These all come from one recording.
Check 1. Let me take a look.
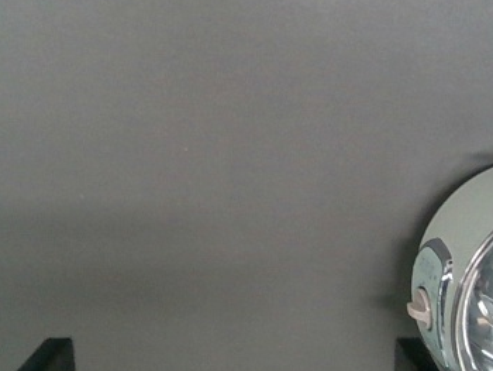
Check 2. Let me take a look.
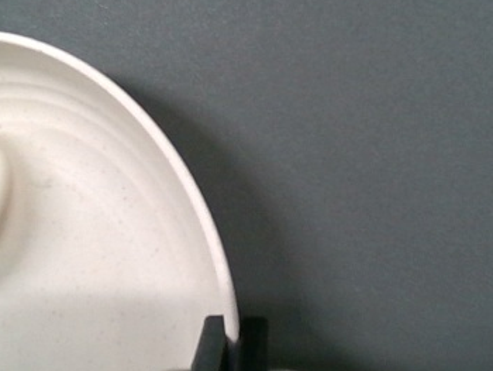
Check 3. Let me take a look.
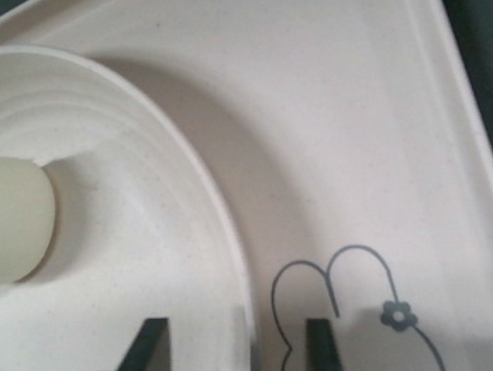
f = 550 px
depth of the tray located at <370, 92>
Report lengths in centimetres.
~16.6 cm
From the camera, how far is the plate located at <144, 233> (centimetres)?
~20.0 cm
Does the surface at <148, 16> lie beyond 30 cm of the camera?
Nope
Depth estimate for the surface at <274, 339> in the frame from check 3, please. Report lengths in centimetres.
~18.1 cm
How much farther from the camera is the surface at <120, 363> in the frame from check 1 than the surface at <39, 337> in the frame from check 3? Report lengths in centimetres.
41.3 cm
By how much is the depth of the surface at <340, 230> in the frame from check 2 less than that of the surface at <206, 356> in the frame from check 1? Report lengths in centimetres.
46.1 cm
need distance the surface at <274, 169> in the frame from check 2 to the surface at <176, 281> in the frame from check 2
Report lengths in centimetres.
~4.7 cm
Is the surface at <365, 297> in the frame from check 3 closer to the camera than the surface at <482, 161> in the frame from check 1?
Yep
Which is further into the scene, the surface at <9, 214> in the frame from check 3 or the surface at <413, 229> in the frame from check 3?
The surface at <9, 214> in the frame from check 3
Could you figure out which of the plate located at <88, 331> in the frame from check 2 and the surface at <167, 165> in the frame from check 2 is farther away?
The plate located at <88, 331> in the frame from check 2
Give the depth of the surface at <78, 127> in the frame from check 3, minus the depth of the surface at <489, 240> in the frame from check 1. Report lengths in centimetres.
-24.5 cm
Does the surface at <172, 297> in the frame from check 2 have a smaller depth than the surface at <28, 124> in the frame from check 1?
Yep
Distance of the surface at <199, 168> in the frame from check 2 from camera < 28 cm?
Yep
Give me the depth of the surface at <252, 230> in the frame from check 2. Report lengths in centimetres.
~17.4 cm
